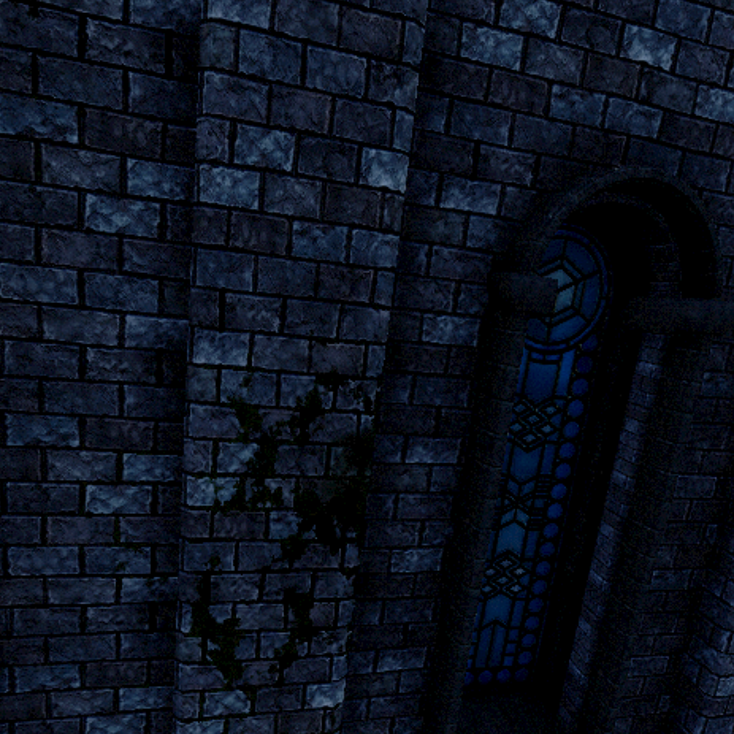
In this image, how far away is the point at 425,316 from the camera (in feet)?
9.84

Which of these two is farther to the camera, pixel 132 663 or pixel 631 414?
pixel 631 414

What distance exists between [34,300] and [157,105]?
1126mm

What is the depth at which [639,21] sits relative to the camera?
3020 millimetres

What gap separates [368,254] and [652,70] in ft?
6.75

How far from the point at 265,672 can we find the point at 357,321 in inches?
82.1

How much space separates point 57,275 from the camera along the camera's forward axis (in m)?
2.53

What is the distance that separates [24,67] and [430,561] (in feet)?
11.2

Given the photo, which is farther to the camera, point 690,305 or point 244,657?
point 690,305

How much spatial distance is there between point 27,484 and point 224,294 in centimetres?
150

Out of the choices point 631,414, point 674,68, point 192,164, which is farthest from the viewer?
point 631,414

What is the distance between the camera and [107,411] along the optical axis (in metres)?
2.68

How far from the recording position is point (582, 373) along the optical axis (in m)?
3.82

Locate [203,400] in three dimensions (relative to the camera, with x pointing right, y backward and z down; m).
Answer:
(-0.81, -2.50, 0.18)

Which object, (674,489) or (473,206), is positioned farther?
(674,489)

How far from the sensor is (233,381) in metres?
2.52

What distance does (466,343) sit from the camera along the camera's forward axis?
308 centimetres

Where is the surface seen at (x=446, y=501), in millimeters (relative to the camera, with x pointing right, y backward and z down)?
(509, -3221, 882)

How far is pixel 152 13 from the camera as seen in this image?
2474 mm

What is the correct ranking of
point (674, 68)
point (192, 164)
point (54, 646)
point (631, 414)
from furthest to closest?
1. point (631, 414)
2. point (674, 68)
3. point (54, 646)
4. point (192, 164)

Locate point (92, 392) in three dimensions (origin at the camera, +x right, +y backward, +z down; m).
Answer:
(-1.44, -2.65, 0.14)

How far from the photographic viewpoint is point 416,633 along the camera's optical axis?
3327 mm

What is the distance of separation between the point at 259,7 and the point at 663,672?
5.16 metres
